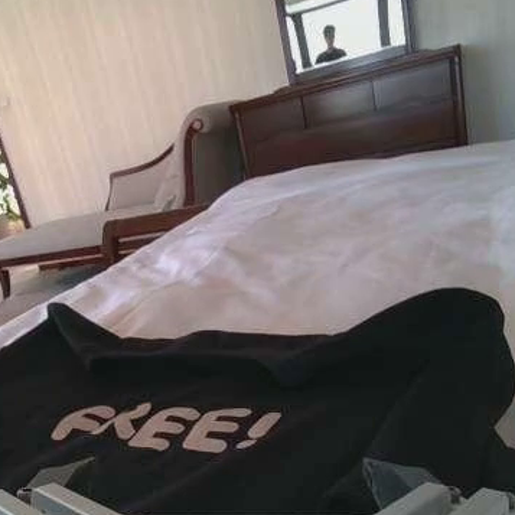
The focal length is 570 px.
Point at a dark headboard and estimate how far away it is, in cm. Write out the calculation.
Pixel: (398, 106)
Edge pixels: (238, 129), (462, 95)
Size in pixels = sqrt((462 - 238)^2 + (129 - 95)^2) = 227 px
True size: about 112.3 cm
Distance = focal length * true size / size in pixels = 570 * 112.3 / 227 = 282.0 cm
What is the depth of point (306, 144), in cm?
299.5
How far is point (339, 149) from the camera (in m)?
2.93
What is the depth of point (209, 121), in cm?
294.1
